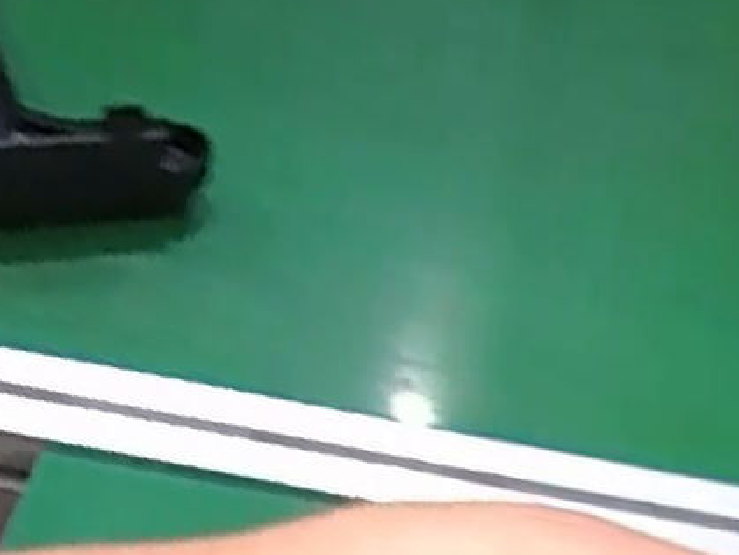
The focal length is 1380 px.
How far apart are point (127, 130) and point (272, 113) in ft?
2.698

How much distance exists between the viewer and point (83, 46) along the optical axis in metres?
1.369

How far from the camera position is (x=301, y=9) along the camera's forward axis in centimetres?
121.6

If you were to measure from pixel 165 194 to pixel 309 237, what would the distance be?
93.7 cm

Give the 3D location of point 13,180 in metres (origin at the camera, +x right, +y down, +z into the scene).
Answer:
(-0.135, -0.037, 0.520)

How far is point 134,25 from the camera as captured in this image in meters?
1.321

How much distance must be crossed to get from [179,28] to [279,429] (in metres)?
0.905

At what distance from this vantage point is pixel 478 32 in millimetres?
1118

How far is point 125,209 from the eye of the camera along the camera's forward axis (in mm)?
552

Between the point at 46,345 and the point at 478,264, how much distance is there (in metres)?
0.954

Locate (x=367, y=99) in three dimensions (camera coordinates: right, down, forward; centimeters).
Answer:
(-0.2, -16.9, 131.4)

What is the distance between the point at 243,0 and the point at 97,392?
0.809 m

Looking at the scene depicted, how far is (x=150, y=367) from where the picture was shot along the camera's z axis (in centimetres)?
48.2

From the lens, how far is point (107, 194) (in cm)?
54.6

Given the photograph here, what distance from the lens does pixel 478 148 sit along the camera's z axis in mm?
1289

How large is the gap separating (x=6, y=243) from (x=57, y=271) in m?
0.023

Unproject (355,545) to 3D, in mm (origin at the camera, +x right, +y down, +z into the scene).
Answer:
(-2, 46, 237)

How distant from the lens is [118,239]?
541mm
